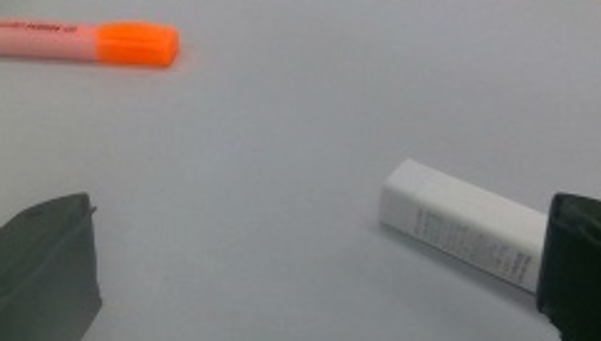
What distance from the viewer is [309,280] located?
0.18 meters

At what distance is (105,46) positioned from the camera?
282mm

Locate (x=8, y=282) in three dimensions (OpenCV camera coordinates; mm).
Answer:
(-36, 14, 64)

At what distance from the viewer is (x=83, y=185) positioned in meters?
0.21

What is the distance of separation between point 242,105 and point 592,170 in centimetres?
15.6

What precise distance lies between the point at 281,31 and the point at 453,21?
106 millimetres

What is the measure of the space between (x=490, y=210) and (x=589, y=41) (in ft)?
0.65

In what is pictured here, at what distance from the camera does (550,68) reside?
29.6cm

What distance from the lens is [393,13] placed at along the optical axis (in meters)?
0.34

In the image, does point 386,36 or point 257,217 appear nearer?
point 257,217

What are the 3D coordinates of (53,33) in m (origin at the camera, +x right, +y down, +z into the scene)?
(-0.134, -0.074, 0.285)

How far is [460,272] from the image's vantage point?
0.19 metres

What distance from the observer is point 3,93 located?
10.32 inches

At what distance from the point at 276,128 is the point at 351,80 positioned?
2.23 inches

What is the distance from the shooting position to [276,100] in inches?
10.42

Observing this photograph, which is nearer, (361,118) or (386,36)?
(361,118)

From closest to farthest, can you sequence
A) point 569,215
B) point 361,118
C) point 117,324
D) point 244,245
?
point 569,215 < point 117,324 < point 244,245 < point 361,118
